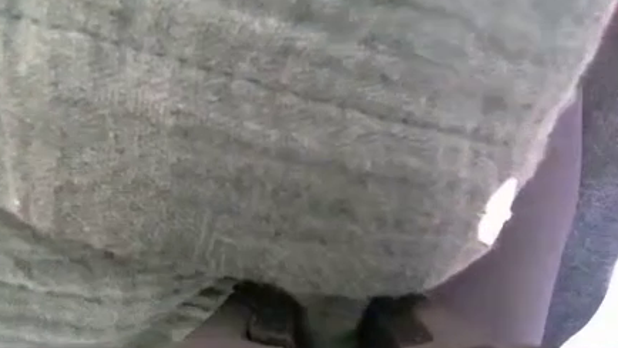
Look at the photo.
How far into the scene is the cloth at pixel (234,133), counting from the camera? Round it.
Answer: Roughly 7 cm
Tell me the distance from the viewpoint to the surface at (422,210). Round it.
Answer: Roughly 8 cm
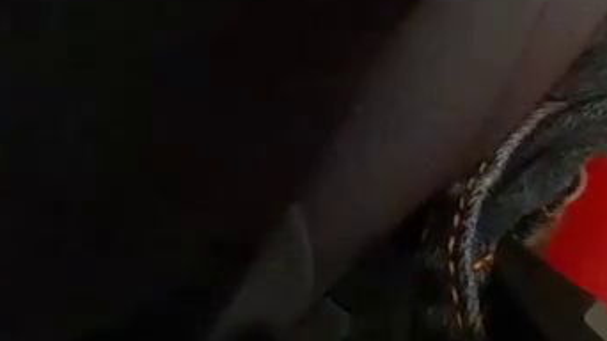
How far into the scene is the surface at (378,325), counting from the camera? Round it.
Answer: Roughly 7 cm
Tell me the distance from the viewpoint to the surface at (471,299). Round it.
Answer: Roughly 8 cm
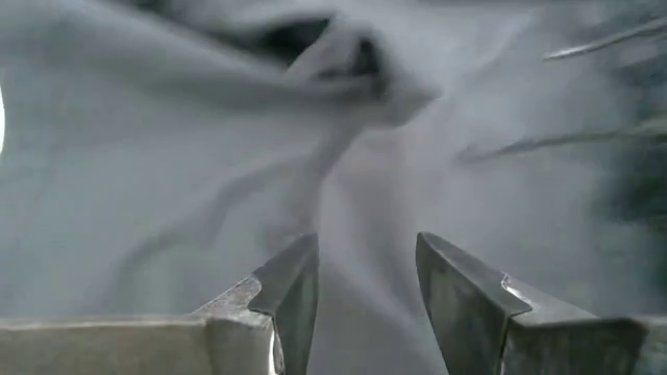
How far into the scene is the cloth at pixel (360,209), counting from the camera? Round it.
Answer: Roughly 20 cm
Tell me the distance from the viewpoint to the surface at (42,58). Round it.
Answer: Roughly 20 cm
